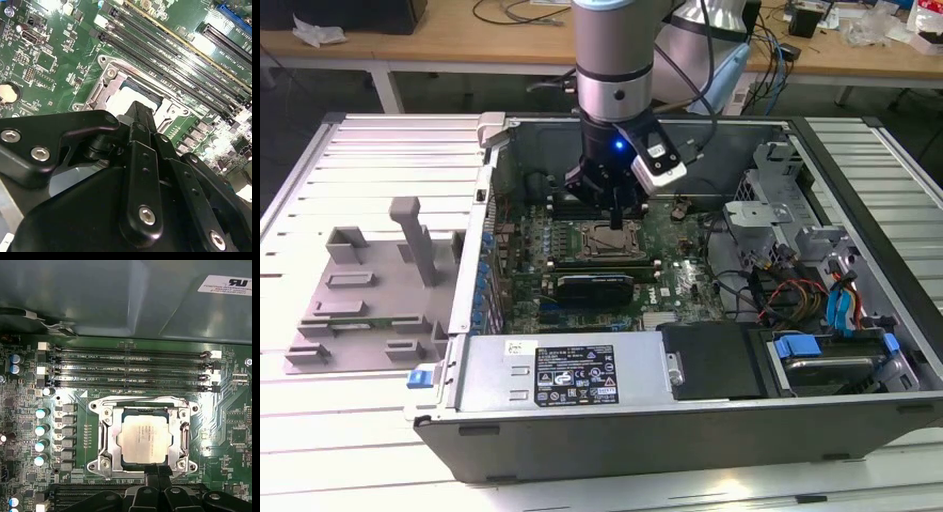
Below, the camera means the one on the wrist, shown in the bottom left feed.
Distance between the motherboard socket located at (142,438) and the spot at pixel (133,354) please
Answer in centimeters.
about 7.7cm

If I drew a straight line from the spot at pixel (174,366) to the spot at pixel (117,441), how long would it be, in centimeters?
about 8.6cm

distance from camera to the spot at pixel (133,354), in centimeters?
about 20.9cm

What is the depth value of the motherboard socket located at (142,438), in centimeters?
about 20.2cm

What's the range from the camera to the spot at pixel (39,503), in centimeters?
about 19.2cm

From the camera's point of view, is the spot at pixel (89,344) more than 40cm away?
no

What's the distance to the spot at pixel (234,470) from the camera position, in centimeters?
about 21.1cm

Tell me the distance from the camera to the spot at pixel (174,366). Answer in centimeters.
about 20.9cm

